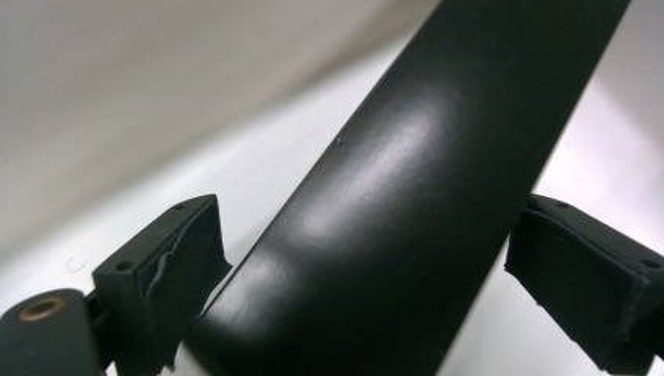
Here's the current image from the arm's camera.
Estimate, in the real 3D scene, the distance from pixel (116, 180) to pixel (168, 30). I need it in inches. Close to 2.9 inches.
What distance is pixel (589, 210) from the camera at, in inches? I'd estimate 5.8 inches.
hey which is further back, pixel (190, 148) or pixel (122, 303) Looks like pixel (190, 148).
what depth is pixel (168, 30) at
I need it in inches. Its depth is about 6.0 inches.
Give me the range from the camera to pixel (243, 249). I need it in inches. It's roughly 5.2 inches from the lens.
